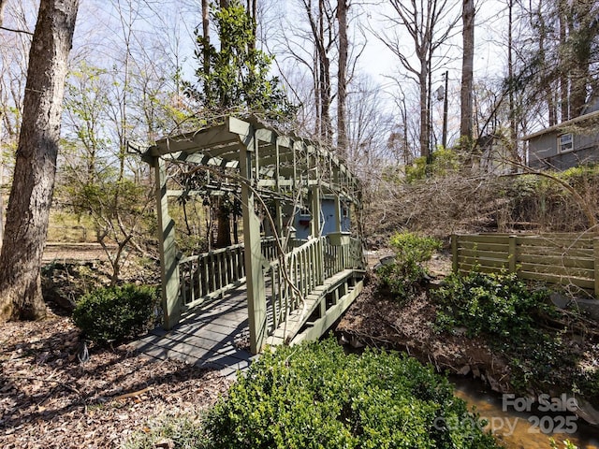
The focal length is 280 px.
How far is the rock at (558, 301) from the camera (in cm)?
475.6
